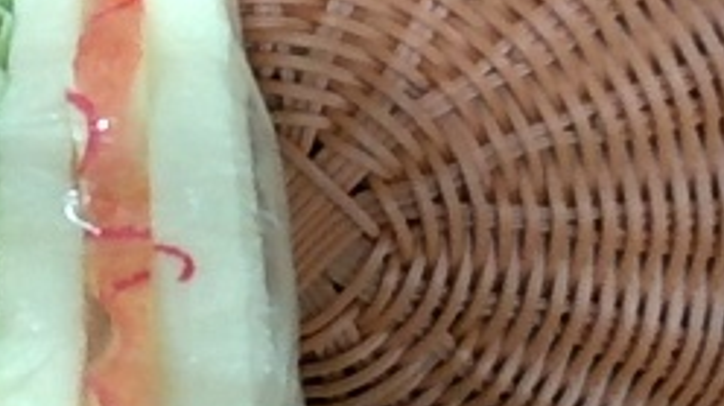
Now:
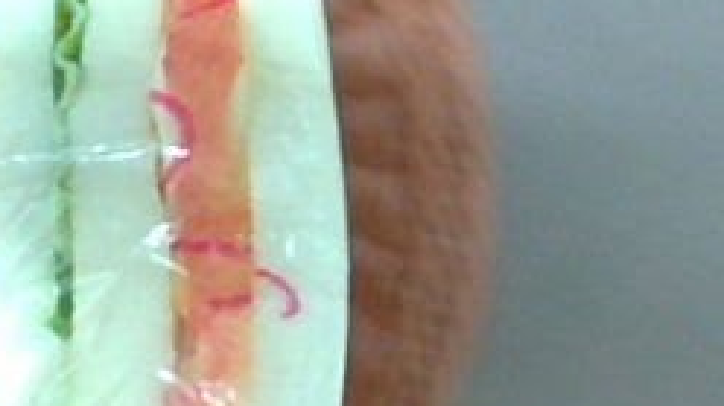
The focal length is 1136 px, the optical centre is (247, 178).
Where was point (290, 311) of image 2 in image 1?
moved
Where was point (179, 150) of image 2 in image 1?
moved
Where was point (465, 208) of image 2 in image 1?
out of view
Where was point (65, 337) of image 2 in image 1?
moved
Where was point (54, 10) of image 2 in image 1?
moved
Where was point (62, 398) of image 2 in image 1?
moved
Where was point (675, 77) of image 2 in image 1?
out of view
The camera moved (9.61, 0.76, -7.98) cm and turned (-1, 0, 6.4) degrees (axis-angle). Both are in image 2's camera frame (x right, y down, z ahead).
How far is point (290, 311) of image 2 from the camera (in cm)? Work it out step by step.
Match in image 1: it moved, so can't triangulate
Depth ≈ 13.5 cm
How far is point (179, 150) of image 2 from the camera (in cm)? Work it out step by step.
Match in image 1: it moved, so can't triangulate
Depth ≈ 14.2 cm
